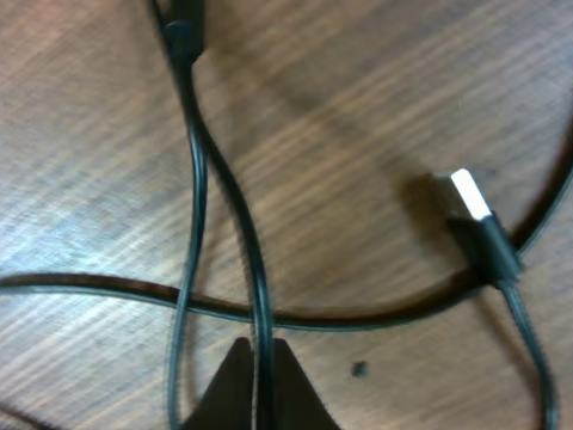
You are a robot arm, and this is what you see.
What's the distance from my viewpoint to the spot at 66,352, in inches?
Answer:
4.6
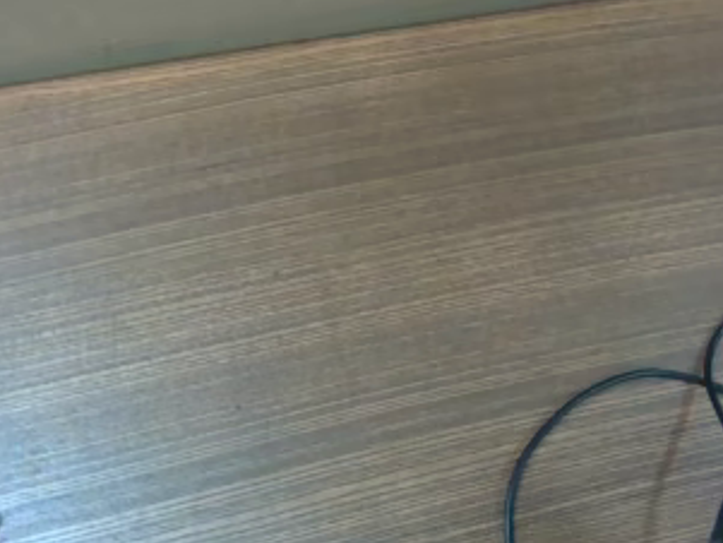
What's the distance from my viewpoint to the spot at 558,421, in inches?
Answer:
14.6
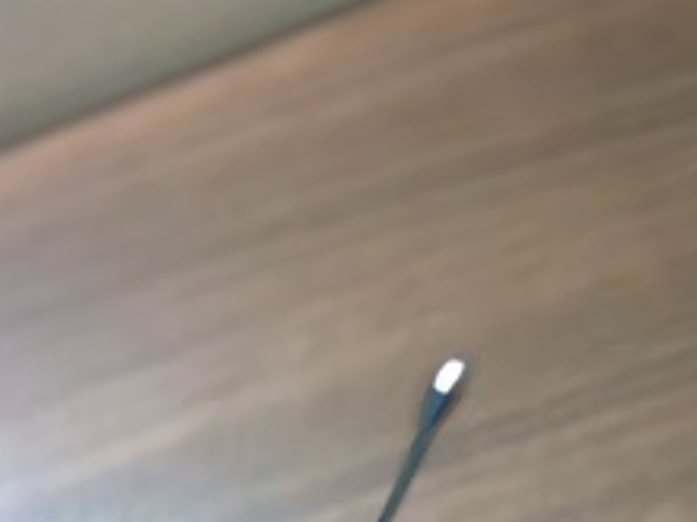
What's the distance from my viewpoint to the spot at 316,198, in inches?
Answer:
20.3
